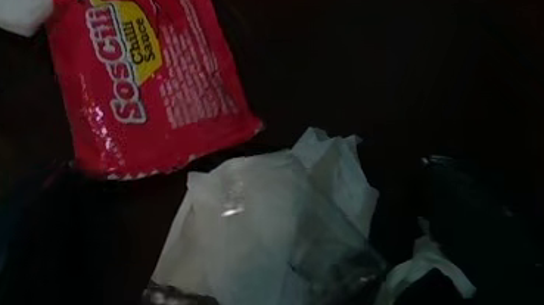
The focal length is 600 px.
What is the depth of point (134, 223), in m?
0.10
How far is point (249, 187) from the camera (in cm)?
9.7
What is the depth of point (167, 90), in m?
0.11
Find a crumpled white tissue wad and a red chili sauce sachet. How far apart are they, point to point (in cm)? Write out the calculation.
Crumpled white tissue wad: at (273, 230), depth ≈ 9.3 cm
Red chili sauce sachet: at (140, 41), depth ≈ 11.5 cm
Difference across the image ≈ 3.9 cm
Depth difference = 11.5 - 9.3 = 2.2 cm
Total distance = √(difference across the image² + depth difference²) = √(3.9² + 2.2²) = 4.5 cm
